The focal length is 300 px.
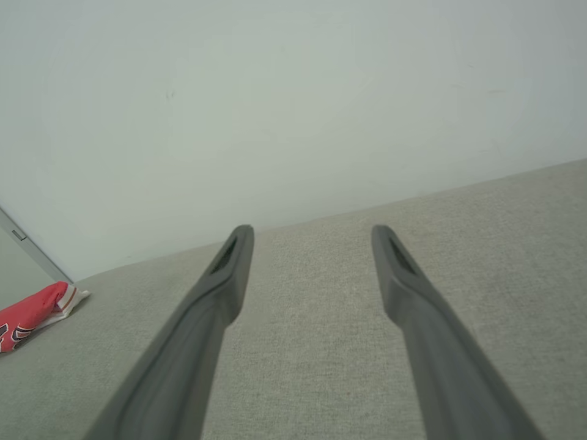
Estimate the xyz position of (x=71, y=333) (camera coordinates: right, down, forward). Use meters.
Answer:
(-0.324, 0.166, 0.441)

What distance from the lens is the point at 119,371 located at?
0.327m

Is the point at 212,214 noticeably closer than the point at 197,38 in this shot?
No

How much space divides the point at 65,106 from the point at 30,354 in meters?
0.492

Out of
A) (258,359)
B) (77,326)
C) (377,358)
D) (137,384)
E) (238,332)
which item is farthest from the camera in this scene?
(77,326)

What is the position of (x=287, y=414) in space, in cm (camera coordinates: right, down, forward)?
(-0.4, 14.4, 21.8)

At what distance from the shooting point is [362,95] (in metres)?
0.516

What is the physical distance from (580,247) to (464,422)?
286mm

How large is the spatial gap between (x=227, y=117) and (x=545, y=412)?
594mm

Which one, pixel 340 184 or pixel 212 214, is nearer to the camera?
pixel 340 184

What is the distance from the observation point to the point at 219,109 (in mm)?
578

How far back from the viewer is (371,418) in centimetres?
19.4

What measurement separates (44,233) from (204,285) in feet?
3.374

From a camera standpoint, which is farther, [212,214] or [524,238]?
[212,214]

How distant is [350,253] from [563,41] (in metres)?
0.480

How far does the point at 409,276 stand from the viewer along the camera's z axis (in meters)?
0.080

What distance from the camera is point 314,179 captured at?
0.615m

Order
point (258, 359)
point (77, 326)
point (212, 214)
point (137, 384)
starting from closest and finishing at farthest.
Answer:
point (137, 384) → point (258, 359) → point (77, 326) → point (212, 214)

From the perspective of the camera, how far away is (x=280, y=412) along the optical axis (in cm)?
22.1

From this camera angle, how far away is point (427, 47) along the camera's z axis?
0.461 meters

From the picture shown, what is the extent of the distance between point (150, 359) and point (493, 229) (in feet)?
1.091

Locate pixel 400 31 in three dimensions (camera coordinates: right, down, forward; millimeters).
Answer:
(170, -302, 458)

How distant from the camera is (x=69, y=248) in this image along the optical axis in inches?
34.18
